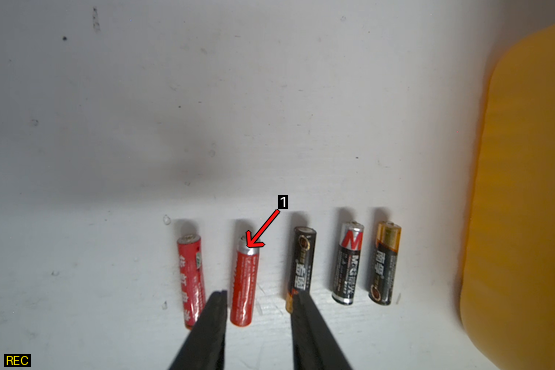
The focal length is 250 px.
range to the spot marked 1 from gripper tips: 4.8 cm
